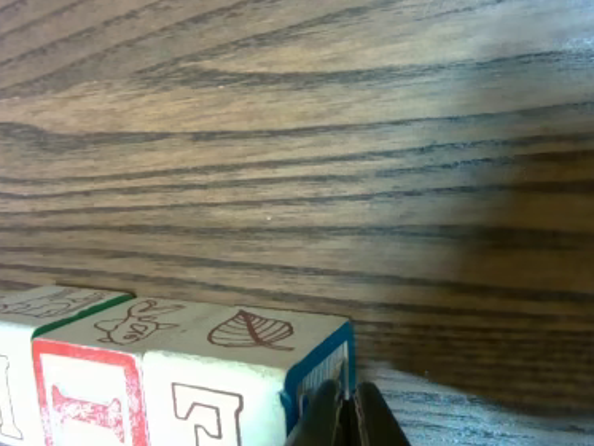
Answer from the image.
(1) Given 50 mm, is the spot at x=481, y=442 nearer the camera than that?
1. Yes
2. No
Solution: 2. No
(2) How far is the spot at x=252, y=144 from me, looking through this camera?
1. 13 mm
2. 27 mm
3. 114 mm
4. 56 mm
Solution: 3. 114 mm
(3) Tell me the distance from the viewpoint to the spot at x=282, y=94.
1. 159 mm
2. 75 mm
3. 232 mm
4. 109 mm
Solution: 4. 109 mm
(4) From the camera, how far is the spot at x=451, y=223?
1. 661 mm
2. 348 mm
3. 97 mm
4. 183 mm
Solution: 3. 97 mm
